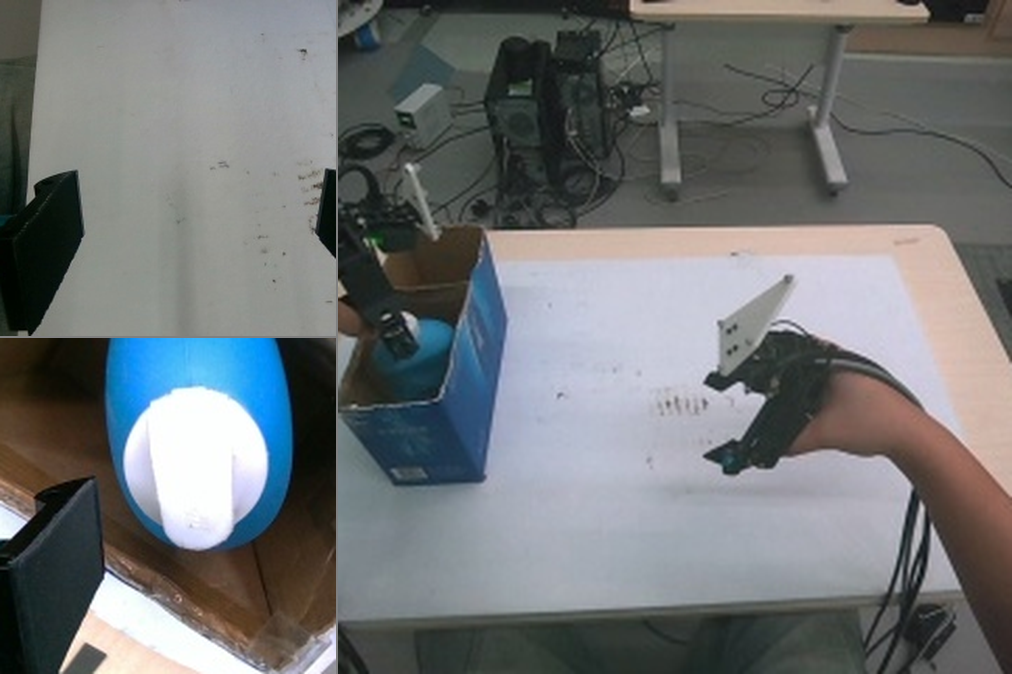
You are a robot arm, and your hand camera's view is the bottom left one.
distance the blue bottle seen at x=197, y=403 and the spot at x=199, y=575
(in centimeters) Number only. 9.0
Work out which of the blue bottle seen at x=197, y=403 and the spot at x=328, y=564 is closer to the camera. blue bottle seen at x=197, y=403
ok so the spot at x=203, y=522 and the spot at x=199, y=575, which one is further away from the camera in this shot spot at x=199, y=575
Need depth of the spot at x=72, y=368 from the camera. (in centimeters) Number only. 28.5
